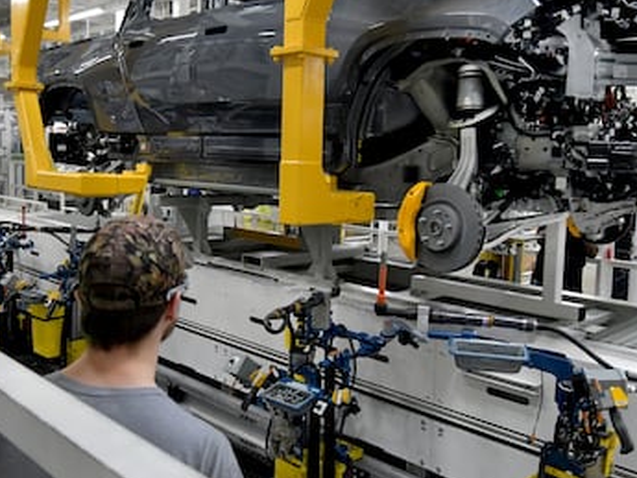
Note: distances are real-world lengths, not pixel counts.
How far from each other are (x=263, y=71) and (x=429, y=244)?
1540 millimetres

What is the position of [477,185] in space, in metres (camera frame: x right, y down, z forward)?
(0.71, -0.24, 3.03)

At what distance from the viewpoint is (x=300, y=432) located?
2.81m

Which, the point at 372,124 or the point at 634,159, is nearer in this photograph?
the point at 634,159

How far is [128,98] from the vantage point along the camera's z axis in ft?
15.8

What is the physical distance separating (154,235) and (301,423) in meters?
1.73

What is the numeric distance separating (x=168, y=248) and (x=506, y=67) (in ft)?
6.98

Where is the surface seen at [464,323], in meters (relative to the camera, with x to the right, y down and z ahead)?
(0.53, 0.31, 2.47)

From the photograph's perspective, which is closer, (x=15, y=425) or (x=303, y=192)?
(x=15, y=425)

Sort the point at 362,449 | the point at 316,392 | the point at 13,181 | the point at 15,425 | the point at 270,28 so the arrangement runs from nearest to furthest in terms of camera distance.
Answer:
the point at 15,425
the point at 316,392
the point at 362,449
the point at 270,28
the point at 13,181

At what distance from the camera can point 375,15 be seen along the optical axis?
3.32m

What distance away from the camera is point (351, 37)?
3.39 metres

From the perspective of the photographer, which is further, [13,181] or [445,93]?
[13,181]

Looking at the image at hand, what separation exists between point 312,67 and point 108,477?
251 cm

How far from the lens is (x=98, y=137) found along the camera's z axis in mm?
5614

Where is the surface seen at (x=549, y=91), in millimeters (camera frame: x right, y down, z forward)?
(996, -637, 2924)

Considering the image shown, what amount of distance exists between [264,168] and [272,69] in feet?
2.21

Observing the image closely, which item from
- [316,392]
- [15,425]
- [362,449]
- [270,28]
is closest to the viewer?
[15,425]

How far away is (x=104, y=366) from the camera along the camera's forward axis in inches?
46.8

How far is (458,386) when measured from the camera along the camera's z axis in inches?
106

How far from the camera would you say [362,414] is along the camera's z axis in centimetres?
312

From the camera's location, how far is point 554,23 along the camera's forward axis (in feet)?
9.18

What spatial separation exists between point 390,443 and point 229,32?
2426 millimetres
